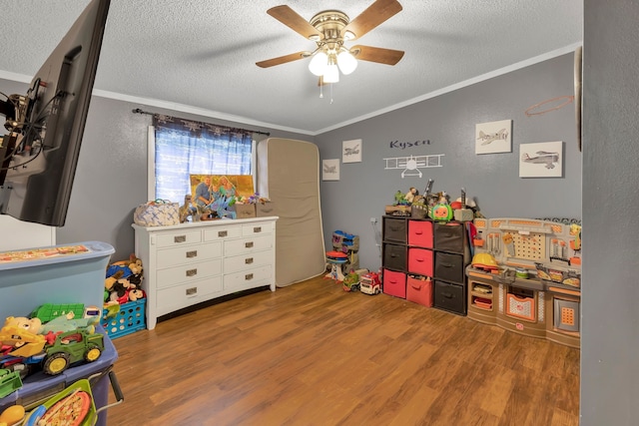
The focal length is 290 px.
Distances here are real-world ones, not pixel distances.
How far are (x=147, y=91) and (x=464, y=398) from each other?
349 centimetres

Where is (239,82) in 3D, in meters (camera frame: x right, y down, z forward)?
(-0.74, -1.20, 2.66)

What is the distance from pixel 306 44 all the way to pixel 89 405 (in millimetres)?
2309

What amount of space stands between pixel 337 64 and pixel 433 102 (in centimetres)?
186

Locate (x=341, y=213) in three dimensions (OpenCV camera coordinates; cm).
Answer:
(33, 1, 427)

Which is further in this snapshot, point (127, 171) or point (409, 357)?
point (127, 171)

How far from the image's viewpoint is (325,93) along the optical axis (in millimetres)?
3068

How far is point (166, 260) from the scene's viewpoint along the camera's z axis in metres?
2.64

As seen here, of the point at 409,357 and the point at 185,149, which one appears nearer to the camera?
the point at 409,357

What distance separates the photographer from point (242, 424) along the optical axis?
1531 millimetres

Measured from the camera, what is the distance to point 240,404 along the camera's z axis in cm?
167

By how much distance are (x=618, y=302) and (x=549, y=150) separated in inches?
104

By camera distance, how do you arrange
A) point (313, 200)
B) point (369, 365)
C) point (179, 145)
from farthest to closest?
point (313, 200) > point (179, 145) > point (369, 365)

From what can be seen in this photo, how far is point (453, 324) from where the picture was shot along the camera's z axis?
267cm

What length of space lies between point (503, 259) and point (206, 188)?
322 cm

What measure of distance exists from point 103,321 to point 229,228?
1298mm

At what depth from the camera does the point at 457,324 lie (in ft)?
8.78

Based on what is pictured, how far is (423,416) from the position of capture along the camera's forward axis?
158 centimetres

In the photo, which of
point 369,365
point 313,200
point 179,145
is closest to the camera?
point 369,365

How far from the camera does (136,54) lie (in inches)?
82.0

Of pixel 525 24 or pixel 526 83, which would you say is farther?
pixel 526 83

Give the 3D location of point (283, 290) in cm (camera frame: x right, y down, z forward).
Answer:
(-45, 96, 355)

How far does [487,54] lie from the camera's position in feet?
8.14
